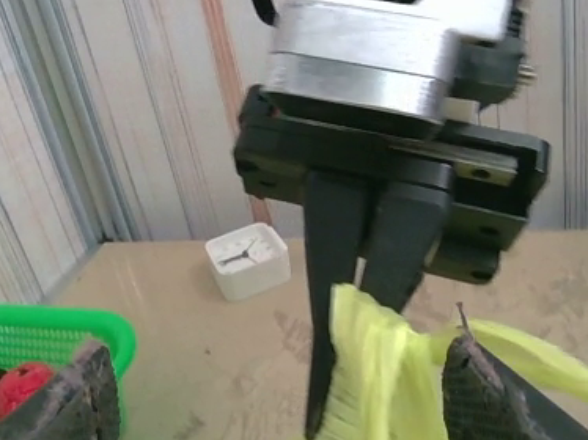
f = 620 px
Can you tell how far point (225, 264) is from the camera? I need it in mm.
741 millimetres.

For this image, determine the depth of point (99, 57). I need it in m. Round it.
0.82 metres.

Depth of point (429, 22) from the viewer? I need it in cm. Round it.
13 centimetres.

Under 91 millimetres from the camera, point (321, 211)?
Nope.

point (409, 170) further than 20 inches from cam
Nope.

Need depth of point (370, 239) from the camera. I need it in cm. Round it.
19 centimetres.

